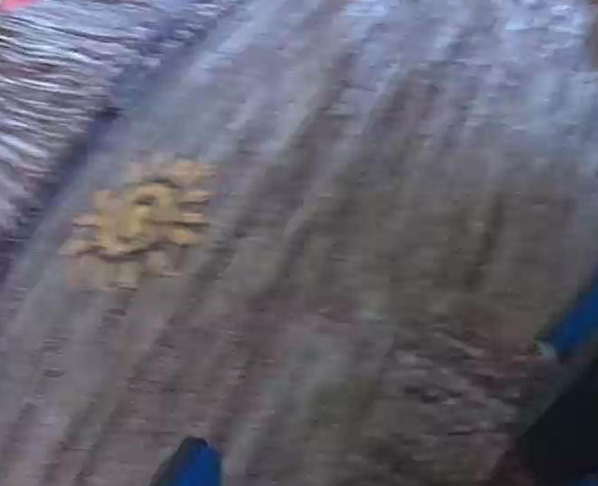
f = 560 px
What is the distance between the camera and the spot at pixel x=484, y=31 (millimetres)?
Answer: ~203 mm
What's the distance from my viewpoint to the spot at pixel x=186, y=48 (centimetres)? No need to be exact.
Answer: ~24 cm
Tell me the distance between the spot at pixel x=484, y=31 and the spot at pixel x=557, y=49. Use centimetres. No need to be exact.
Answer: ~3 cm
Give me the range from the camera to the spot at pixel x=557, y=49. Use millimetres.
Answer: ~190 mm
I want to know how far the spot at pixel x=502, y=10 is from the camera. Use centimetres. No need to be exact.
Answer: ~21 cm
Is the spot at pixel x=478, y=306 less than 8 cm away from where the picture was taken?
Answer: no
